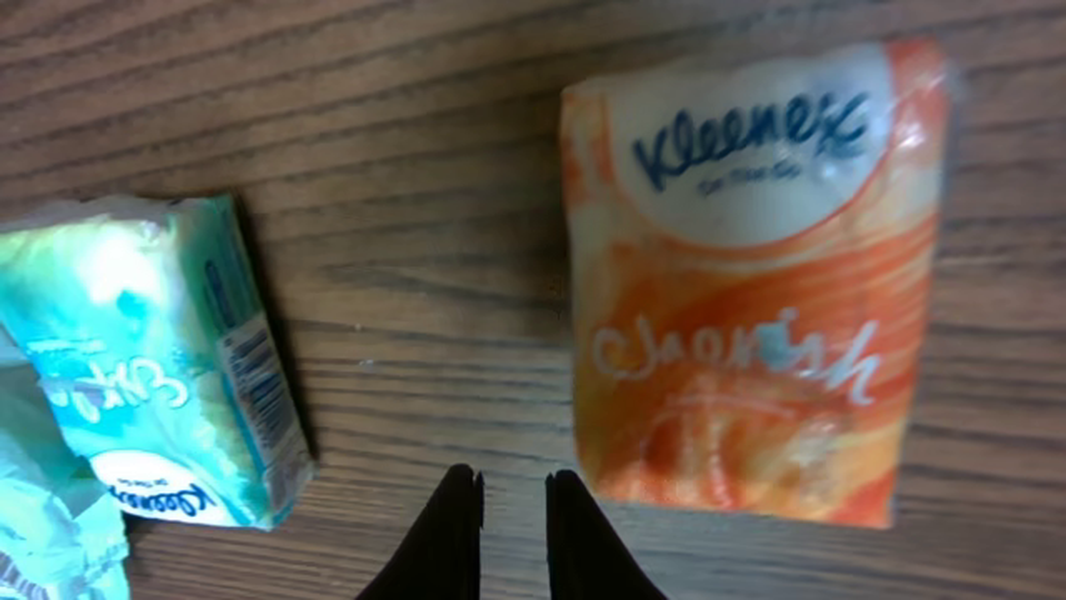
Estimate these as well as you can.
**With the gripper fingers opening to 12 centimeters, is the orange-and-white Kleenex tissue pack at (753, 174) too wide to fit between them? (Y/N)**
N.

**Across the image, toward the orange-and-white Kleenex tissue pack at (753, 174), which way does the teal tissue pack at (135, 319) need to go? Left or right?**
right

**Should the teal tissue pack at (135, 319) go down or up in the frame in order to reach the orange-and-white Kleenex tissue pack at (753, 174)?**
up

